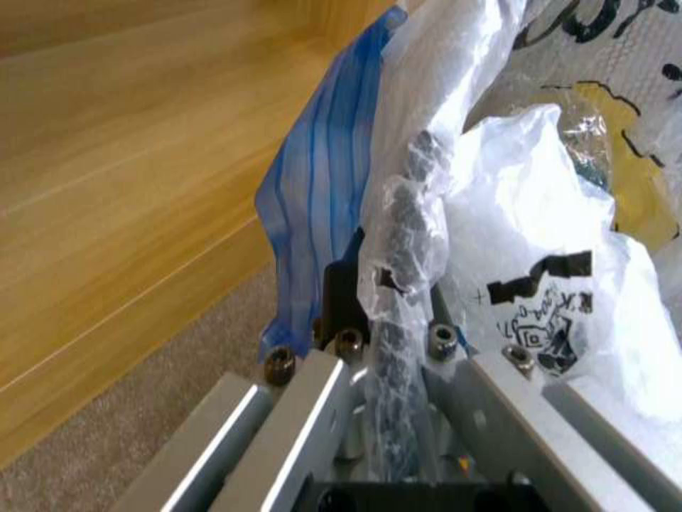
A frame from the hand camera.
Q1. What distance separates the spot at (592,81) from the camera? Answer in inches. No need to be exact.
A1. 6 inches.

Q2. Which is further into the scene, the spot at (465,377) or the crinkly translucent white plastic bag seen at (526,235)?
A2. The crinkly translucent white plastic bag seen at (526,235).

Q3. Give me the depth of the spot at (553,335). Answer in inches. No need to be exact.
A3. 4 inches.

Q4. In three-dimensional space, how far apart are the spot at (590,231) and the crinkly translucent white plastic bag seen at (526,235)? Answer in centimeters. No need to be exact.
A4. 2 centimeters.

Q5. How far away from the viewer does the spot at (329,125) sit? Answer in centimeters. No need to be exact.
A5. 14 centimeters.

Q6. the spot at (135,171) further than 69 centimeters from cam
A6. No.

